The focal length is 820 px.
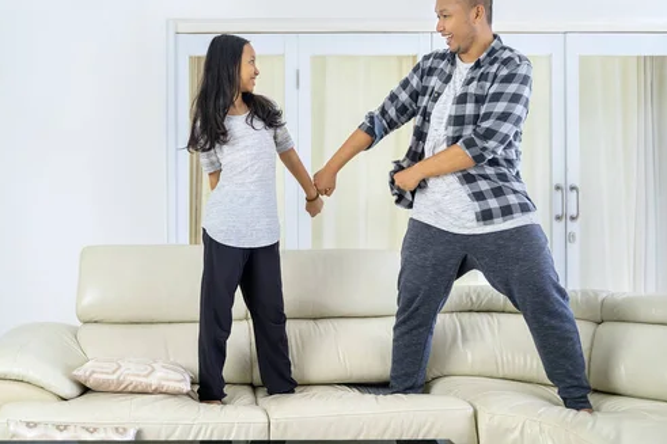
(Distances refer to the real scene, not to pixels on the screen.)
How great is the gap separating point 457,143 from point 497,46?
346mm

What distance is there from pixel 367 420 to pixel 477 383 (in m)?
0.56

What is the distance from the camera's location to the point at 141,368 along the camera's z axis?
2.48m

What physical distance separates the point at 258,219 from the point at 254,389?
625 millimetres

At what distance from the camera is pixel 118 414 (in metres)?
2.22

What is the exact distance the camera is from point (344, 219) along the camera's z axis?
14.5 ft

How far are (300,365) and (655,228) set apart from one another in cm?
250

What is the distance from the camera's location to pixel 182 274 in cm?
291

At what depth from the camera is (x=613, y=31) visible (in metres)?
4.44

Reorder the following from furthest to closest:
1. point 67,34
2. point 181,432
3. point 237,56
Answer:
point 67,34, point 237,56, point 181,432

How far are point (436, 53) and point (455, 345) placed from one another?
101cm

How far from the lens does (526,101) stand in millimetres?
2475

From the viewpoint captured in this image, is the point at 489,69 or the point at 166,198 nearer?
the point at 489,69

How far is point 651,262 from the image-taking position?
4.46 m

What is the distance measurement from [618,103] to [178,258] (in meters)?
2.70

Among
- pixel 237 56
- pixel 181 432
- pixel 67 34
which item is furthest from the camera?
pixel 67 34

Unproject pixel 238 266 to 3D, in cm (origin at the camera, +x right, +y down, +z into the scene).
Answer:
(-30, 14, 259)

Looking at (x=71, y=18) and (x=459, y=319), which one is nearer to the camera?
(x=459, y=319)

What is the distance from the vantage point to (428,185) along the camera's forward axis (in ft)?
8.48

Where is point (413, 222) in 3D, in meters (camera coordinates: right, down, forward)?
(0.25, 0.00, 2.61)

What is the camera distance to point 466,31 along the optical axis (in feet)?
8.33

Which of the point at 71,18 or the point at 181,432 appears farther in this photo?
the point at 71,18

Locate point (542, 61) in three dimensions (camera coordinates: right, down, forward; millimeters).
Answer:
(1126, -863, 4422)
